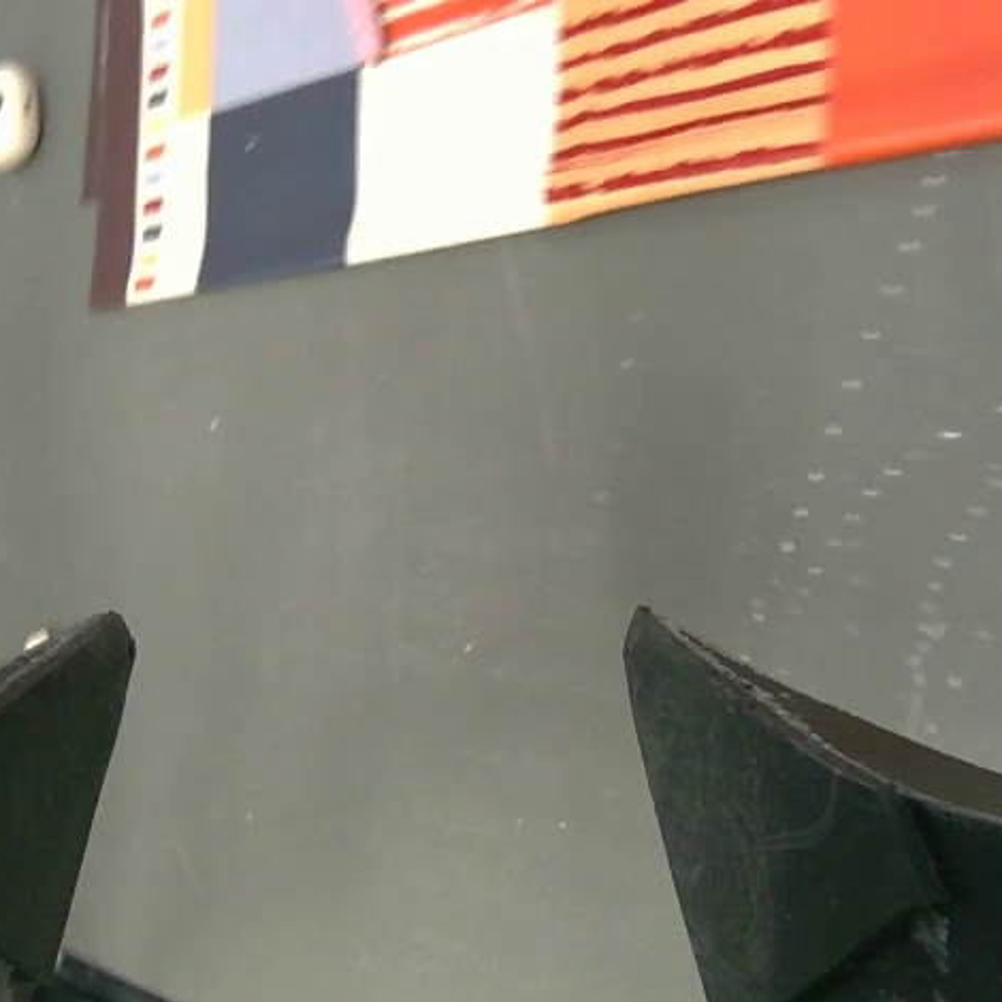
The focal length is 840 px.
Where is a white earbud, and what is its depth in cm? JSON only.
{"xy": [7, 116], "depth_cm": 47.0}
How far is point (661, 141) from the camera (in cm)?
28.3
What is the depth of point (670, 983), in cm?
28.1
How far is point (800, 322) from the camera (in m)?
0.27
